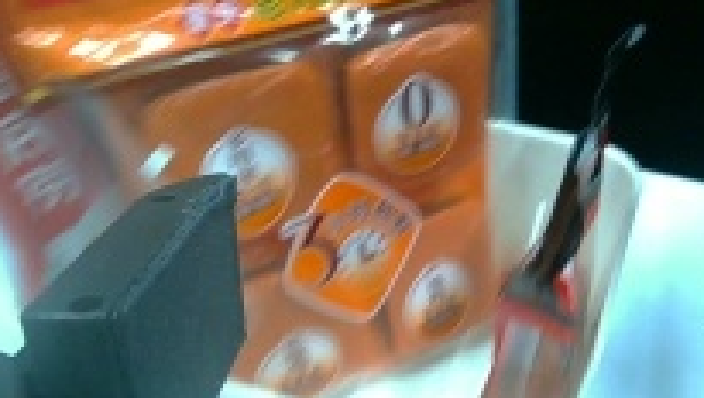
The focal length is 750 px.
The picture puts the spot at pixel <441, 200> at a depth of 29.9 cm.
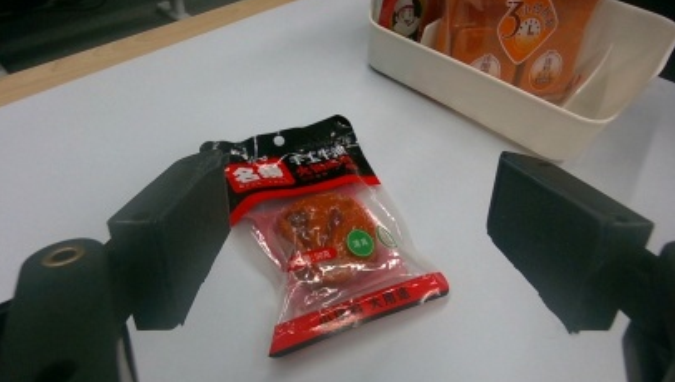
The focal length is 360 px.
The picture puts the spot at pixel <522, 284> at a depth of 23.0 cm.
